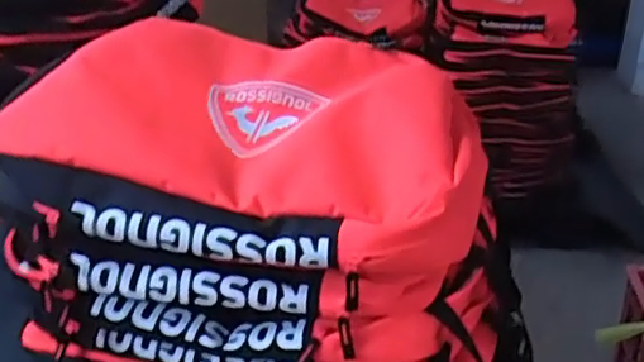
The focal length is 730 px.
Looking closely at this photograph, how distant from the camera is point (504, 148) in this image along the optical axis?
2.49 meters

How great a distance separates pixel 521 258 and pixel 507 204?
203 millimetres

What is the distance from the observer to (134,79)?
0.86 m

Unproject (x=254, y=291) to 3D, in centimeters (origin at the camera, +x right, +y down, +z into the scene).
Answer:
(-6.3, 10.4, 68.8)

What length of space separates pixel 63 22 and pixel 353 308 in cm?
61.5

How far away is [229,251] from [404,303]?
0.570ft

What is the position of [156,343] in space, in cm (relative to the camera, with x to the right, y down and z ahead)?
(-16.9, 16.6, 75.2)

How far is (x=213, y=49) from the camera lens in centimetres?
95.8

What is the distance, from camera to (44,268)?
73.2 cm

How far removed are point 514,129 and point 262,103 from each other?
1.76 metres

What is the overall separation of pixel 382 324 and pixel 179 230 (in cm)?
21.2

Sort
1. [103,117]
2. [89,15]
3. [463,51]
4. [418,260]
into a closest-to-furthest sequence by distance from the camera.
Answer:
[418,260]
[103,117]
[89,15]
[463,51]

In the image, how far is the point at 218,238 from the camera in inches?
25.84

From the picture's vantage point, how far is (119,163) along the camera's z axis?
27.59 inches

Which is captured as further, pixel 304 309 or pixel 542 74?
pixel 542 74

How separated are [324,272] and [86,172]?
24.7 centimetres

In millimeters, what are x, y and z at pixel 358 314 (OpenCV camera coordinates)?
(35, 127, 690)

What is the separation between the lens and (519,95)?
2.42 m

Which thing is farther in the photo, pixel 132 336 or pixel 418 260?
pixel 132 336

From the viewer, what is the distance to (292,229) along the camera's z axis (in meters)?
0.66

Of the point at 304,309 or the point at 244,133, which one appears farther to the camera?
the point at 244,133

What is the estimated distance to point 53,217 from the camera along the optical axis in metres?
0.68

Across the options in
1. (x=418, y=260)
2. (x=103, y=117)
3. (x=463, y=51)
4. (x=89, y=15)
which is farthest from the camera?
(x=463, y=51)
